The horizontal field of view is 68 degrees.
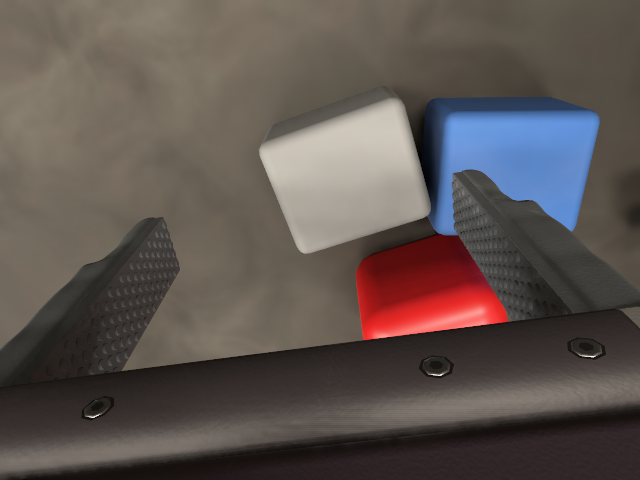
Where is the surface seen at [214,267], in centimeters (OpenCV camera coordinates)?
(-7.1, 1.9, 32.0)

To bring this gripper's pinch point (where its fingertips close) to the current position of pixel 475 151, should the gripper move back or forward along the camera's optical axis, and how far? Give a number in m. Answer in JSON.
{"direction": "forward", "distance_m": 0.045}

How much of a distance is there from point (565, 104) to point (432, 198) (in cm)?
8.1

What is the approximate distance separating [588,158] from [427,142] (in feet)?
0.262

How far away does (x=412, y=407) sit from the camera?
6.1 cm

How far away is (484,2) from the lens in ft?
0.828

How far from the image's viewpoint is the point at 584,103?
274 millimetres

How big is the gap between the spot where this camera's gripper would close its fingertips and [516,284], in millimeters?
86

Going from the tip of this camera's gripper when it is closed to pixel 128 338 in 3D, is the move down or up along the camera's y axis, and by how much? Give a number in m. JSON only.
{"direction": "down", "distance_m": 0.036}

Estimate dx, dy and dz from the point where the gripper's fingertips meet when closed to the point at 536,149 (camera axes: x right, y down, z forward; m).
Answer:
(0.109, -0.037, 0.044)

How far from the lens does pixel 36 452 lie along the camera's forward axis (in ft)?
0.213

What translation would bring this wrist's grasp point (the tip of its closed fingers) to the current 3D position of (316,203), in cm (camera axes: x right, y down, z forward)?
(0.2, -1.2, 5.6)

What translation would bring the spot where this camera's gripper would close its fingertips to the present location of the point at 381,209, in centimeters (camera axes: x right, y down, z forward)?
(3.5, -0.9, 5.7)

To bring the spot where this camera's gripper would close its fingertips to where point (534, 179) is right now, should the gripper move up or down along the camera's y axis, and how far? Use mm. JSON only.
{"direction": "up", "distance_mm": 24}

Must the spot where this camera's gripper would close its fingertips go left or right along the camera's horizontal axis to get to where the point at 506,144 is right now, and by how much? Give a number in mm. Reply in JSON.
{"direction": "right", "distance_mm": 94}

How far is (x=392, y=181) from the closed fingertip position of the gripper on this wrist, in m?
0.069

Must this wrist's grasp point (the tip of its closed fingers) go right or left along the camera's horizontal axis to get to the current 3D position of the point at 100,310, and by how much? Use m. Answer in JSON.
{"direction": "left", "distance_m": 0.056}

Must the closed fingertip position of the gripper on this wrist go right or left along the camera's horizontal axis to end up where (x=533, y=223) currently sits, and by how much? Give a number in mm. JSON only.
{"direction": "right", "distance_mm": 61}

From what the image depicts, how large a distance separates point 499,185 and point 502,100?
52 millimetres

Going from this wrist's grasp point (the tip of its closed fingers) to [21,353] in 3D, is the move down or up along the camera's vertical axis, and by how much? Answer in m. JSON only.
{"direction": "down", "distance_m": 0.032}
